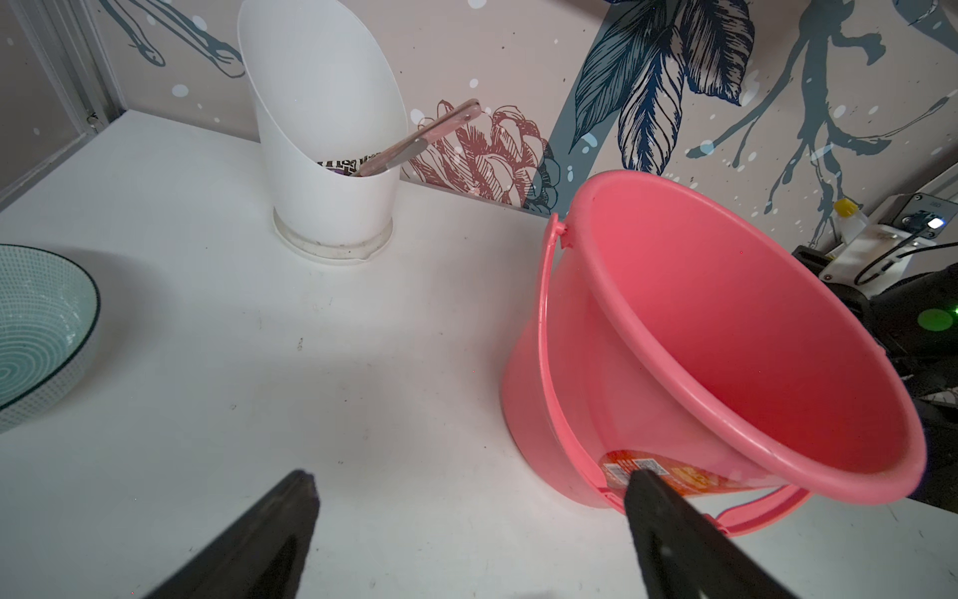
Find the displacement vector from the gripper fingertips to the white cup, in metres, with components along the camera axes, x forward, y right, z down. (0.215, -0.131, -0.207)
